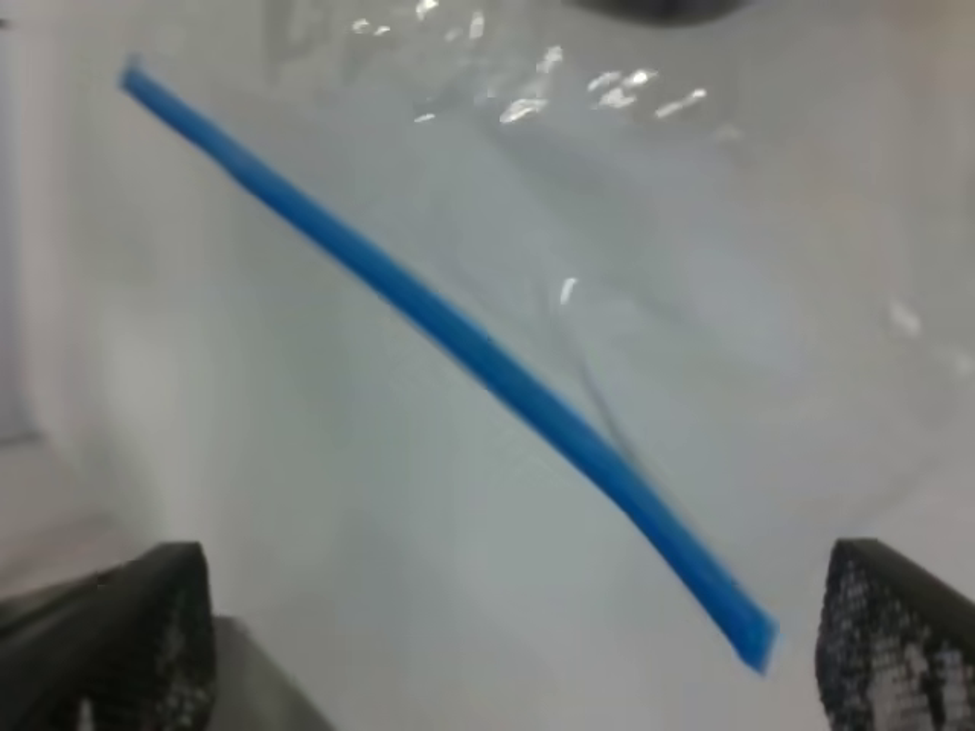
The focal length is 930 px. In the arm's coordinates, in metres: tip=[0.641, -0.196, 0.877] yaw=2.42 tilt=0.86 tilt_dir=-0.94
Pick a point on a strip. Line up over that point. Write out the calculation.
Strip: pixel (441, 328)
Going straight down, the gripper lands at: (951, 404)
Error right in the picture ≈ -0.186 m
Error up in the picture ≈ -0.010 m, ignoring height (the point only appears above the landing spot because of the viewpoint)
Picture right, in the arm's axes = (cos(yaw), sin(yaw)) = (cos(2.42), sin(2.42)) = (-0.751, 0.661)
Picture up, in the arm's axes = (-sin(yaw), cos(yaw)) = (-0.661, -0.751)
Move = error right × picture right + error up × picture up = -0.186 × (-0.751, 0.661) + (-0.010) × (-0.661, -0.751) = (0.146, -0.115) m
New position = tip + move = (0.641, -0.196) + (0.146, -0.115) = (0.787, -0.311) m
Distance to move = √(0.146² + (-0.115)²) = 0.186 m
Already lined up (within 0.02 m)? 0.186 ≥ 0.02, so no
